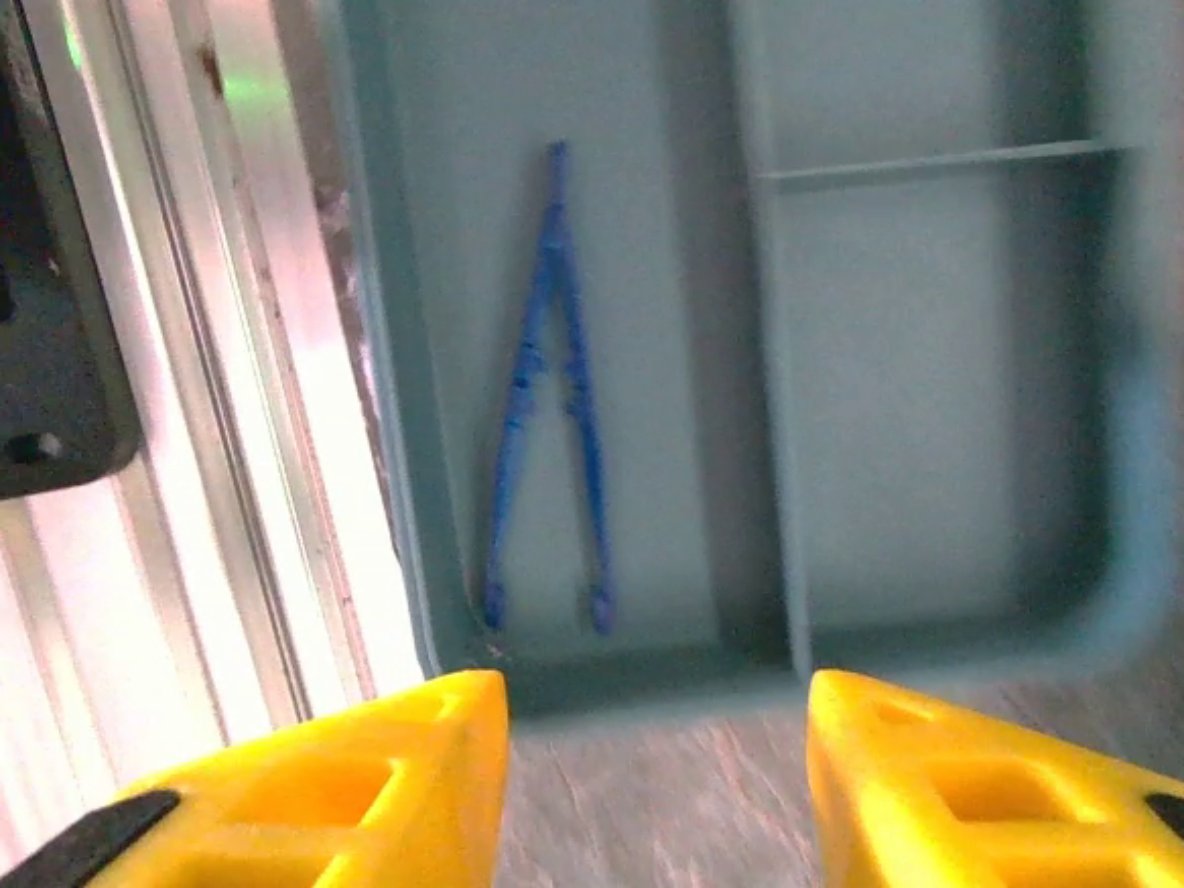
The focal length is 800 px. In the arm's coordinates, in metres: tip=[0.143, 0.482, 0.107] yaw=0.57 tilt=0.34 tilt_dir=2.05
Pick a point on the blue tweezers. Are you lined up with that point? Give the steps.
Blue tweezers: at (587, 429)
Spot straight below the gripper: (647, 516)
Gap right in the image ≈ -0.013 m
Gap up in the image ≈ 0.020 m
Image right, in the arm's axes = (cos(yaw), sin(yaw)) = (cos(0.57), sin(0.57)) = (0.842, 0.540)
Image up, in the arm's axes = (-sin(yaw), cos(yaw)) = (-0.540, 0.842)
Move = gap right × image right + gap up × image up = -0.013 × (0.842, 0.540) + 0.020 × (-0.540, 0.842) = (-0.022, 0.010) m
New position = tip + move = (0.143, 0.482) + (-0.022, 0.010) = (0.121, 0.492) m
Length of the move = √((-0.022)² + 0.010²) = 0.024 m
Lined up (within 0.02 m)? 0.024 ≥ 0.02, so no
